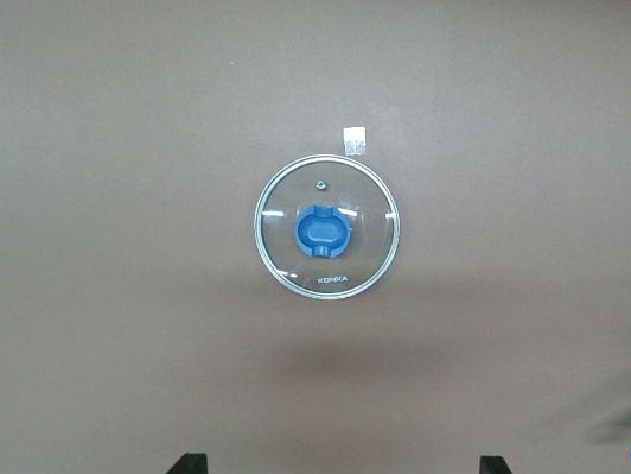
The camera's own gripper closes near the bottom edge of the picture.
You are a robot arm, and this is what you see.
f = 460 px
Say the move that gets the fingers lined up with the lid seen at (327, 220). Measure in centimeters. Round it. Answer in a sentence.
The offset is 4 centimetres left and 11 centimetres up.
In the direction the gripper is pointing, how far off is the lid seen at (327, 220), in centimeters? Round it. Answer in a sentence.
That'd be 35 centimetres.
